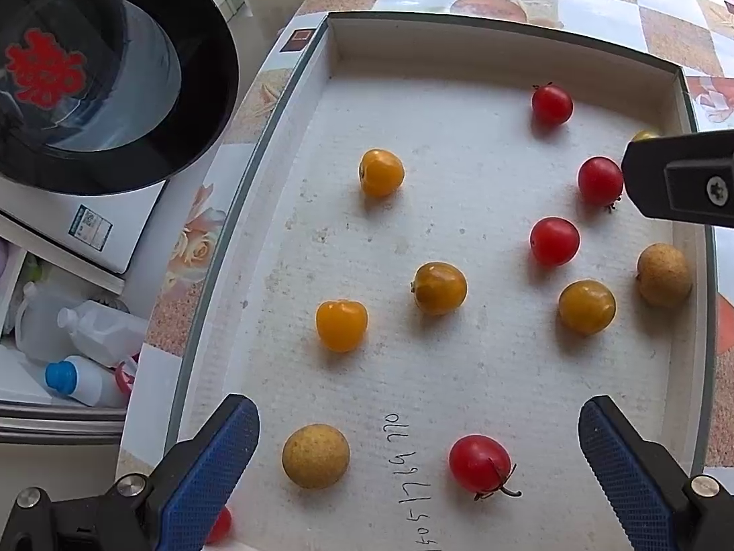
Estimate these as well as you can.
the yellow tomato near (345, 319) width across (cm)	2
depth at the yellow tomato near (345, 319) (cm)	16
